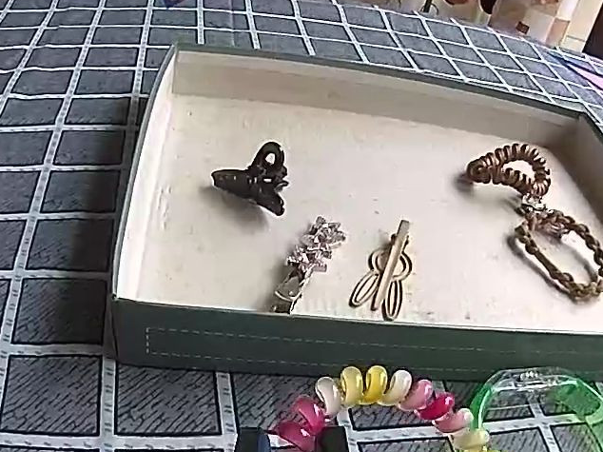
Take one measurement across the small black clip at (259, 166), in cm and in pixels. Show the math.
Actual size ≈ 3.2 cm
Opposite edges: (245, 199), (271, 141)
Apparent size = √((271 − 245)² + (199 − 141)²) = 64 px
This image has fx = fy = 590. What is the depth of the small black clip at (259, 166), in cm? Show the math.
Depth = focal length × actual size / apparent size = 590 × 3.2 / 64 = 29.5 cm
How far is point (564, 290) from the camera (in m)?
0.281
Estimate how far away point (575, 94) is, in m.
0.486
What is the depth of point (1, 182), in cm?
27.2
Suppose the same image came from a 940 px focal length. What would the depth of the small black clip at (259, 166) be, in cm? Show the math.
Depth = focal length × actual size / apparent size = 940 × 3.2 / 64 = 47.0 cm
